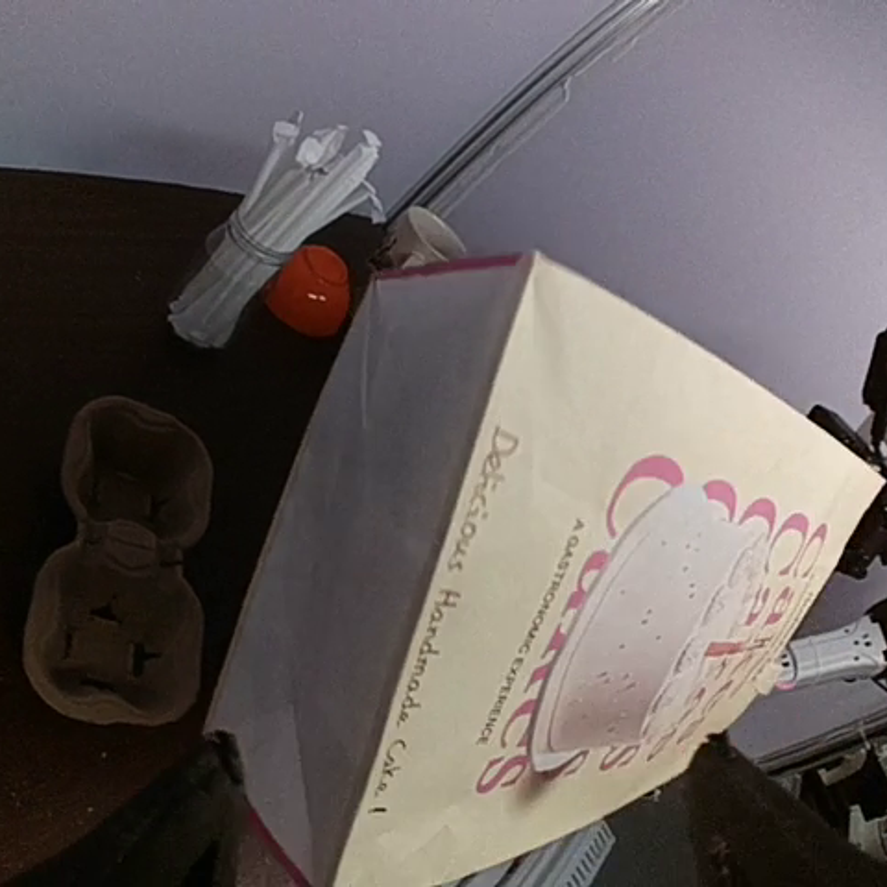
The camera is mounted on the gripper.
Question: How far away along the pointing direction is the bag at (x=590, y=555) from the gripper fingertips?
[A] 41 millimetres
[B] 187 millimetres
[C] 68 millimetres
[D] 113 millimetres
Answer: C

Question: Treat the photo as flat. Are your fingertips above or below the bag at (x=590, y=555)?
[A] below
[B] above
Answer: A

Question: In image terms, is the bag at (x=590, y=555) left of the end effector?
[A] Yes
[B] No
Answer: B

